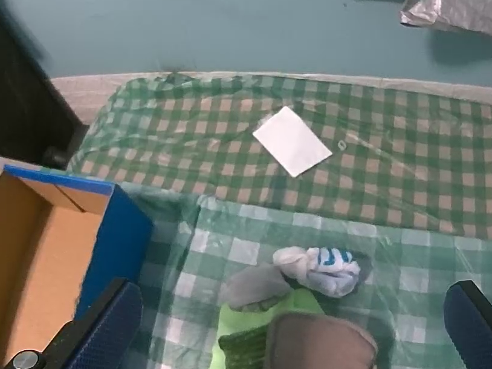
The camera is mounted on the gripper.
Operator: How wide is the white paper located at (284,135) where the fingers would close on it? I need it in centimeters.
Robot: Around 11.9 cm.
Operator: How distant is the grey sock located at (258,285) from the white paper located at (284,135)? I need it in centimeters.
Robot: Around 58.4 cm.
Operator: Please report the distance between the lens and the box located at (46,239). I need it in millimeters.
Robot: Around 477 mm.
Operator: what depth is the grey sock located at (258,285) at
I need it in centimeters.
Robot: Around 39.1 cm.
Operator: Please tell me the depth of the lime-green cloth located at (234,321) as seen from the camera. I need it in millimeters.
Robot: Around 404 mm.
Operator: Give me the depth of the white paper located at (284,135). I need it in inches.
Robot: Around 36.6 in.
